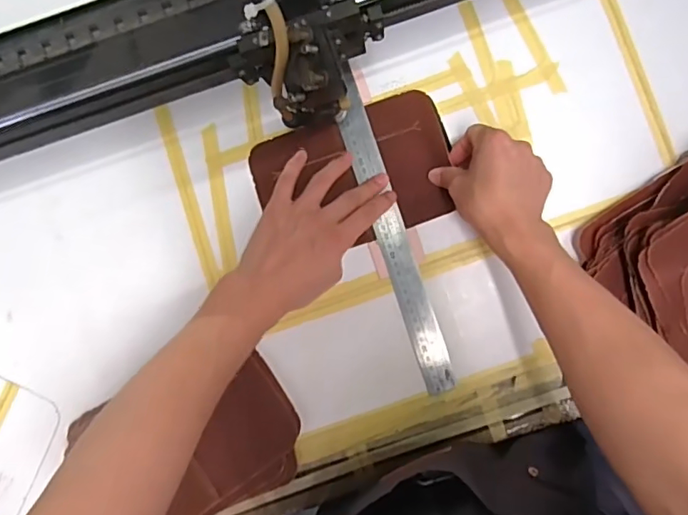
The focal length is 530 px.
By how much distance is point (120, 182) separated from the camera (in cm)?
55.8

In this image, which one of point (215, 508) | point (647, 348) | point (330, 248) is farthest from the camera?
point (215, 508)

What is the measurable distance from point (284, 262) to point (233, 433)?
19.2 cm

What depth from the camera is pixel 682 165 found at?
1.565ft

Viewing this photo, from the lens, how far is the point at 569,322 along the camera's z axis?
371mm

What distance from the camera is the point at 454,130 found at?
1.699 feet

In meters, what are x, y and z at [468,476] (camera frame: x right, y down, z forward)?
(0.106, 0.182, 0.445)

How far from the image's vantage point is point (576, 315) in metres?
0.37

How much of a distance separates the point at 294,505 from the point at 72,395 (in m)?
0.25

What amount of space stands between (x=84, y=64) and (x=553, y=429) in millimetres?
526

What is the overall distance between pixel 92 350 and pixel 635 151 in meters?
0.58

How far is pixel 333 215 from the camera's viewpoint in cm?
48.5

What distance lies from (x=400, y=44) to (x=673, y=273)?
13.11 inches

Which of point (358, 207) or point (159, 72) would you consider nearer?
point (159, 72)

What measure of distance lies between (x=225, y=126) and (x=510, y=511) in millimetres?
436

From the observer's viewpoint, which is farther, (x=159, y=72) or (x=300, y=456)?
(x=300, y=456)

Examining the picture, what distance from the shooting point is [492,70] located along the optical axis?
1.678 feet

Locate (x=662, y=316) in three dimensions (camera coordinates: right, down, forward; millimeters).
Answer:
(281, 51, 445)

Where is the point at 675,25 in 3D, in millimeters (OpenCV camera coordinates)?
(338, -237, 497)

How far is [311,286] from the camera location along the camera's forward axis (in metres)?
0.47

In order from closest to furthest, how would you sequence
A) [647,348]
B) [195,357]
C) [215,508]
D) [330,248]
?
[647,348]
[195,357]
[330,248]
[215,508]

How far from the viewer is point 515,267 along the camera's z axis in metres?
0.41
